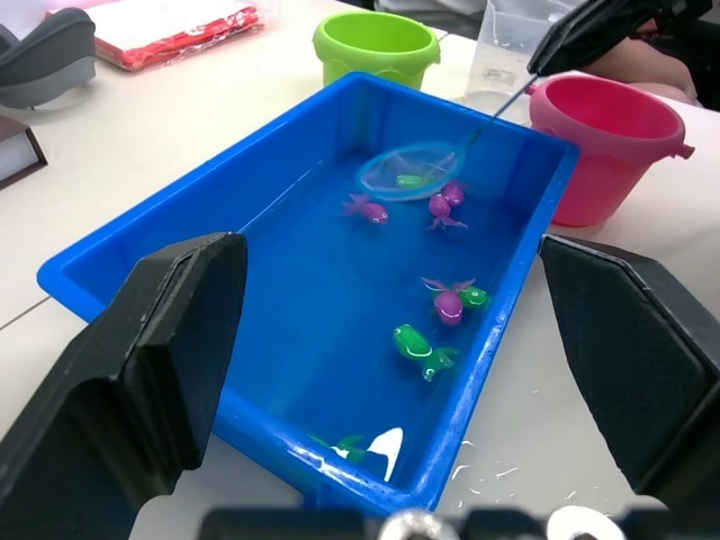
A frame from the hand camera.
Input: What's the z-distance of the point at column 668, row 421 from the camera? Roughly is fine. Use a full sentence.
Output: In this image, the depth of the point at column 668, row 421 is roughly 6 centimetres.
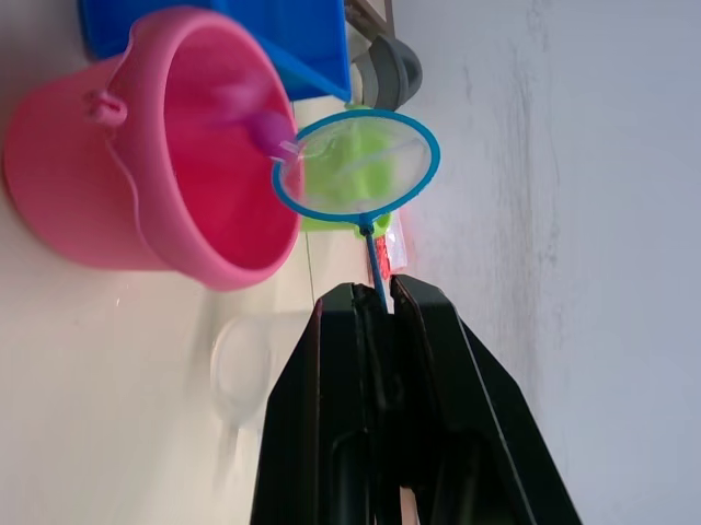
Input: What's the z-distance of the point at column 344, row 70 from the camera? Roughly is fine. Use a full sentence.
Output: In this image, the depth of the point at column 344, row 70 is roughly 36 centimetres.
